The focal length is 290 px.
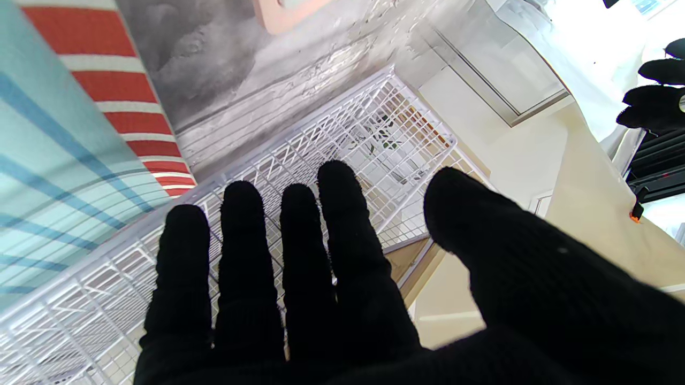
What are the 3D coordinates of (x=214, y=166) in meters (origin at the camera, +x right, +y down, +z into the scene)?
(-0.080, -0.020, 0.201)

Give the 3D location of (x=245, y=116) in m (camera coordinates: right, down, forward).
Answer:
(-0.052, -0.048, 0.178)

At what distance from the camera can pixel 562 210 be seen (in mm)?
686

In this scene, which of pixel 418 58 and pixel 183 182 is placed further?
pixel 418 58

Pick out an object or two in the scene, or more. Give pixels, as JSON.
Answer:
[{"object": "wire basket", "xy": [331, 144]}]

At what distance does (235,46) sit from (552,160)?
838 millimetres

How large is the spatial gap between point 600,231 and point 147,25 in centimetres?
91.5

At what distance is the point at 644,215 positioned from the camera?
689 mm

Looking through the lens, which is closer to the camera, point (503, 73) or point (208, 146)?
point (208, 146)

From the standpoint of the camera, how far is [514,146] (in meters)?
0.731

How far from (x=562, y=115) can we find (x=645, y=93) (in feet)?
1.712

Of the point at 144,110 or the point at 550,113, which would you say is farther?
the point at 550,113

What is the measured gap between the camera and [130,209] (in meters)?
0.165

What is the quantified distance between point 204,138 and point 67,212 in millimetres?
70

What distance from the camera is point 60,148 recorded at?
0.329 feet

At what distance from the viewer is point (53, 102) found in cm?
8.5

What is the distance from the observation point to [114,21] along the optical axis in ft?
0.209

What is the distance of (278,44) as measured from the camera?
0.468 ft
